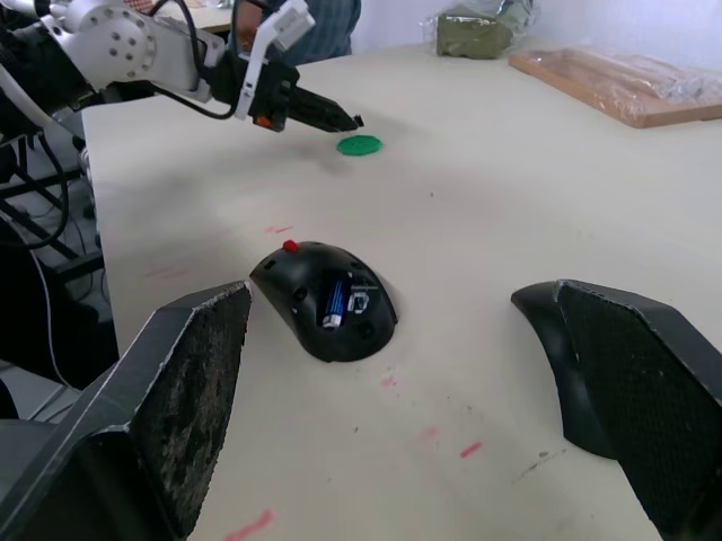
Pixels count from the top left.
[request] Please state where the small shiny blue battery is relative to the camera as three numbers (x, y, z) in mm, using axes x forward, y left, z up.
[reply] [245, 15, -29]
